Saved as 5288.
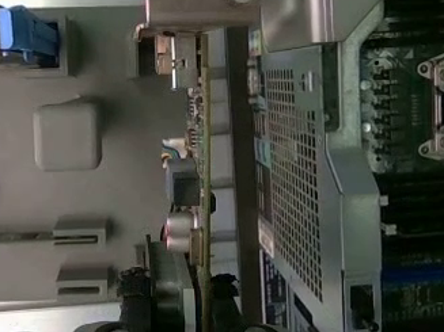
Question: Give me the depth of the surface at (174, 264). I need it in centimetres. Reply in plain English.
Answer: Roughly 15.4 centimeters from the viewpoint.

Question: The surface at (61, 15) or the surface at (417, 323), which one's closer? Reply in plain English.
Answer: The surface at (61, 15) is nearer.

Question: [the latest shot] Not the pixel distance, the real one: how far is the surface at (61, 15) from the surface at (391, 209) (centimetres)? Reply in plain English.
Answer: Best guess: 25.6 centimeters.

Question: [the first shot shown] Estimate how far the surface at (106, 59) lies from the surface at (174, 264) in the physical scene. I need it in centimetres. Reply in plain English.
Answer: They're about 23.9 centimeters apart.

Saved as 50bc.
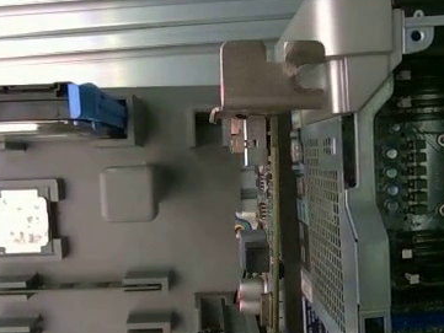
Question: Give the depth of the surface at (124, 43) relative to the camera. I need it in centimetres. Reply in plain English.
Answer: Around 39.8 centimeters.

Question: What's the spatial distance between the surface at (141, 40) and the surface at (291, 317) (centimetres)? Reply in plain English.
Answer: 25.5 centimeters

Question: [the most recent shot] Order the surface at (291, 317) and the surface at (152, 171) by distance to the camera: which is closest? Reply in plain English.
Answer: It's the surface at (152, 171).

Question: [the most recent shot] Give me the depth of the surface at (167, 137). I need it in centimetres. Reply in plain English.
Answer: Depth: 39.3 centimeters.

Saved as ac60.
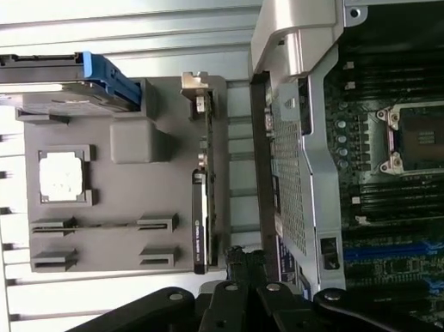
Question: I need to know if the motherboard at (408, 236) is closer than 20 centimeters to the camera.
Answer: No

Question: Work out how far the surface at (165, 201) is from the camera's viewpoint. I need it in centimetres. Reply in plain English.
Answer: It's 36.8 centimeters away.

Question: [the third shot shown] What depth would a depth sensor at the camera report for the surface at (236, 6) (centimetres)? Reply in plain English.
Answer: Roughly 36.5 centimeters from the viewpoint.

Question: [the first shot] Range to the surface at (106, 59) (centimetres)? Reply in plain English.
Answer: 36.0 centimeters.

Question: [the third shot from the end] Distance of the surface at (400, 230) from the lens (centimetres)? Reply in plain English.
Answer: About 38.3 centimeters.

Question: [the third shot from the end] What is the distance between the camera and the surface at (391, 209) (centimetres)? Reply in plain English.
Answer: Around 38.8 centimeters.

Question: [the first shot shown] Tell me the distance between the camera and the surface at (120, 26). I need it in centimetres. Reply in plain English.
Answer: I'd say 35.8 centimeters.

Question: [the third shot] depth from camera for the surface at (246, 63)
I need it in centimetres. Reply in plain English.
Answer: 36.8 centimeters, roughly.

